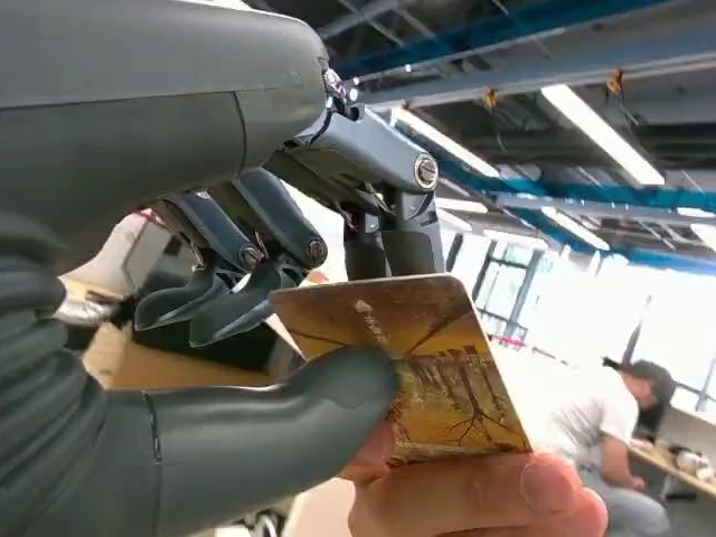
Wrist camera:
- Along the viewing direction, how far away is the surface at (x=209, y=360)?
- I'd say 31.4 inches.
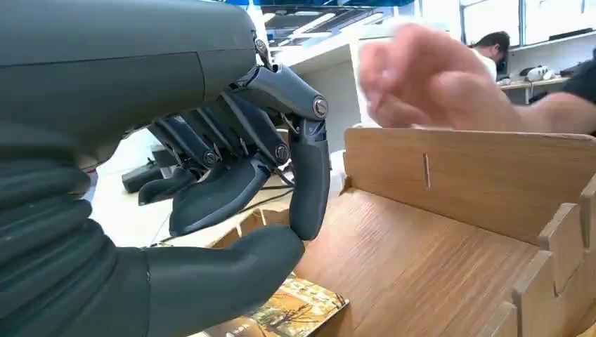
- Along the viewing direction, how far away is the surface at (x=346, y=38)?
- I'd say 15.6 inches.
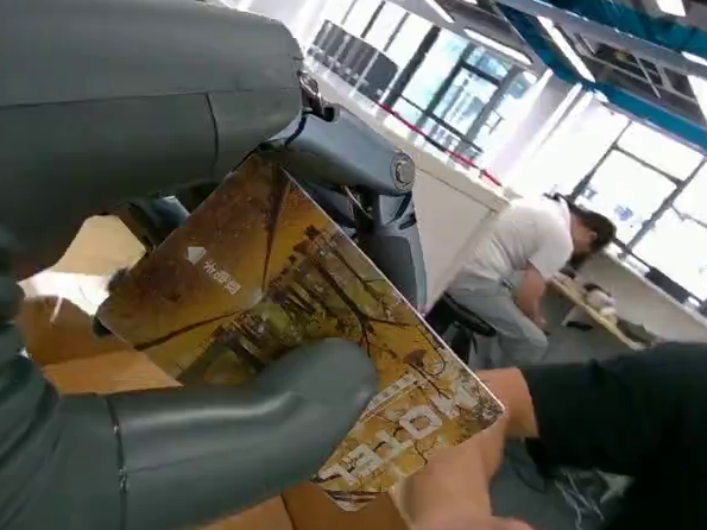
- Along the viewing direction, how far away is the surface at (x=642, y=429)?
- I'd say 21.3 inches.
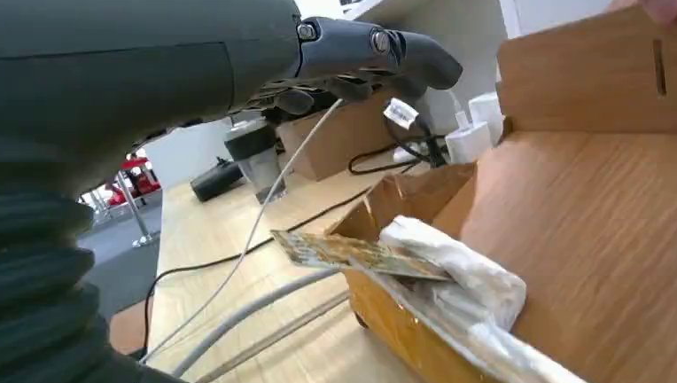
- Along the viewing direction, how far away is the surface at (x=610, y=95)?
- I'd say 9.0 inches.
